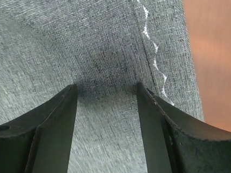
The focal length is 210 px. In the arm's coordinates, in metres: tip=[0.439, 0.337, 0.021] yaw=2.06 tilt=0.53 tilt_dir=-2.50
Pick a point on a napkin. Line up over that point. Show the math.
Napkin: pixel (39, 11)
Where the gripper would land: (107, 83)
Gap right in the picture ≈ -0.047 m
Gap up in the picture ≈ 0.052 m
Picture right, in the arm's axes = (cos(yaw), sin(yaw)) = (cos(2.06), sin(2.06)) = (-0.470, 0.883)
Picture up, in the arm's axes = (-sin(yaw), cos(yaw)) = (-0.883, -0.470)
Move = gap right · picture right + gap up · picture up = -0.047 · (-0.470, 0.883) + 0.052 · (-0.883, -0.470) = (-0.024, -0.066) m
New position = tip + move = (0.439, 0.337) + (-0.024, -0.066) = (0.415, 0.271) m
Distance to move = √((-0.024)² + (-0.066)²) = 0.070 m
Lined up to begin with (within 0.02 m)? 0.070 ≥ 0.02, so no
